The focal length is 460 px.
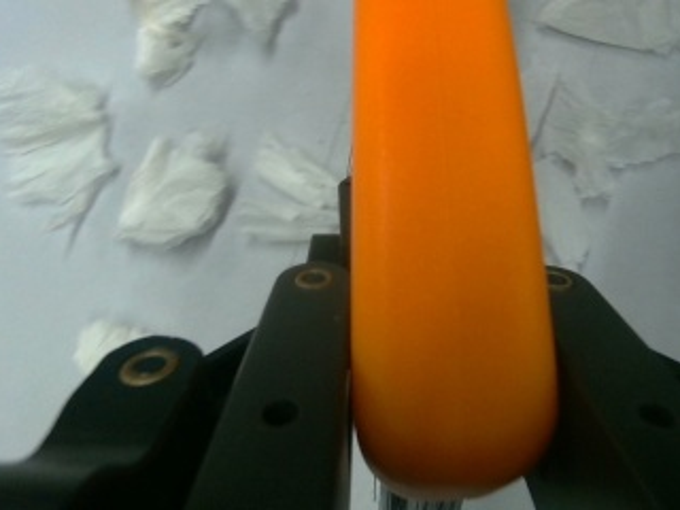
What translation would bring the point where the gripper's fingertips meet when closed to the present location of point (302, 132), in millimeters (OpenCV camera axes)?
(-29, -47, 91)

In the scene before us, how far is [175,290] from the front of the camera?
19.9 cm

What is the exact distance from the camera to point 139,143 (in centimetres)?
21.2

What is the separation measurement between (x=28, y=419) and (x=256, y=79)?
17.3 cm

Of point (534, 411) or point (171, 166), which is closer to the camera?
point (534, 411)

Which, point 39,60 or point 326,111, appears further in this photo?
point 39,60

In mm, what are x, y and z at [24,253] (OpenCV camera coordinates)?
(-139, 0, 215)

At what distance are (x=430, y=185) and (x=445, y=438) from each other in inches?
1.39

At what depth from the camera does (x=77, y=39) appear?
0.23 m

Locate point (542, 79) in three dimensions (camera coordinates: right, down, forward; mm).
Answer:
(82, -71, 180)

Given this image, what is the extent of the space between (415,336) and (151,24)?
0.21 m

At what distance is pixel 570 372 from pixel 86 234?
208mm

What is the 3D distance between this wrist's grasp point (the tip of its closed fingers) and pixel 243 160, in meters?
0.11

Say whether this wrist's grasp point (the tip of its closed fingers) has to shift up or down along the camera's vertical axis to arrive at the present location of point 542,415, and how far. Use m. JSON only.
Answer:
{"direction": "down", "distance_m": 0.026}

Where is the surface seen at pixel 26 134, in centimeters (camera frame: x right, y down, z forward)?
(-13.9, -5.3, 21.5)

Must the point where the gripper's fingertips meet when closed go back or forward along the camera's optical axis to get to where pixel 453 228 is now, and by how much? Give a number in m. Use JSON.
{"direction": "back", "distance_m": 0.042}

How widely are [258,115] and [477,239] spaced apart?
16.0 cm

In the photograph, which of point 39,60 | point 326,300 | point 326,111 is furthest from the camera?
point 39,60

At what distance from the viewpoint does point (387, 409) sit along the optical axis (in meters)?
0.06

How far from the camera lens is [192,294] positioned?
19.7cm

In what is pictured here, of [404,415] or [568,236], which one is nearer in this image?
[404,415]

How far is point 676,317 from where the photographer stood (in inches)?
6.22

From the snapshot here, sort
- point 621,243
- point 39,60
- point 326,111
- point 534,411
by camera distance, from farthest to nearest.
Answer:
point 39,60
point 326,111
point 621,243
point 534,411

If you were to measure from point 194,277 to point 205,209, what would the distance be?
0.03 meters

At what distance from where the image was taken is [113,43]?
22.3 centimetres

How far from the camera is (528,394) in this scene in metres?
0.06

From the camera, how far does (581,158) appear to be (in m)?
0.17
